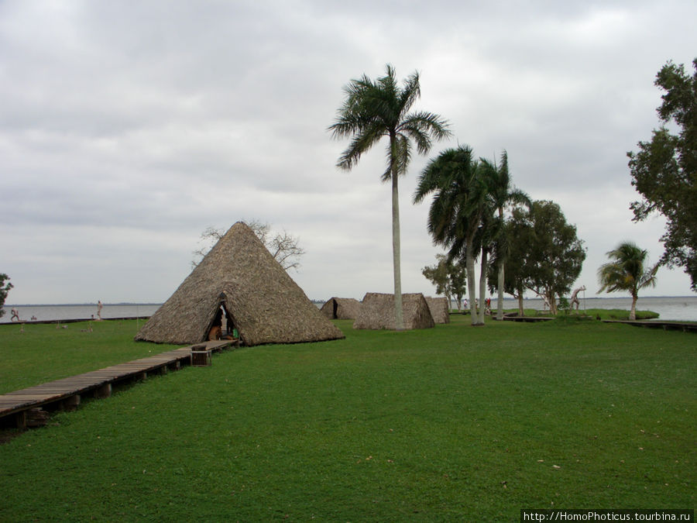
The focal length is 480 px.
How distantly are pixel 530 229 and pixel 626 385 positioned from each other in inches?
1472

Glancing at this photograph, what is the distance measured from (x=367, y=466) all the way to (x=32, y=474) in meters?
3.51

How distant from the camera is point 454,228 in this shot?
3238cm

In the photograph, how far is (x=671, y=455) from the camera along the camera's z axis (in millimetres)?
5336

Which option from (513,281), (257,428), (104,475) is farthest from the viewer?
(513,281)

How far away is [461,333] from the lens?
972 inches

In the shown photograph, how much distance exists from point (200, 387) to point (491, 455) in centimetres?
656

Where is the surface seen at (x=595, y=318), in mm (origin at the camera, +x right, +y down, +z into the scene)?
(17429, 4037, 33781)

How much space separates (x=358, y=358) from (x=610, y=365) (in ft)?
22.3

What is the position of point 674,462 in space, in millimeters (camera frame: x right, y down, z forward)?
(3485, 2147, 5133)

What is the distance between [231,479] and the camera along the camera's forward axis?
484 centimetres

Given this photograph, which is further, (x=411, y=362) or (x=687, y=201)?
(x=687, y=201)

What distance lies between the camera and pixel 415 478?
481cm

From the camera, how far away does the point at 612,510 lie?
4.07 metres

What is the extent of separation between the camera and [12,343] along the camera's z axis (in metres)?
20.4

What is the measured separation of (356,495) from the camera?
174 inches

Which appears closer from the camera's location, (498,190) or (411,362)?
(411,362)

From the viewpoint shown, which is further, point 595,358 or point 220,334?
point 220,334

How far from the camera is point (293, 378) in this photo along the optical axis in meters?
10.9

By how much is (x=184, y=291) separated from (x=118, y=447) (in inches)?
637

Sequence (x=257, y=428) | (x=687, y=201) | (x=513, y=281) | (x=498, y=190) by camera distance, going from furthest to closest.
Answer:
(x=513, y=281)
(x=498, y=190)
(x=687, y=201)
(x=257, y=428)

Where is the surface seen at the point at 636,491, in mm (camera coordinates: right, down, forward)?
(2646, 2110, 4398)

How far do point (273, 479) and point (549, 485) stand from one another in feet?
8.77
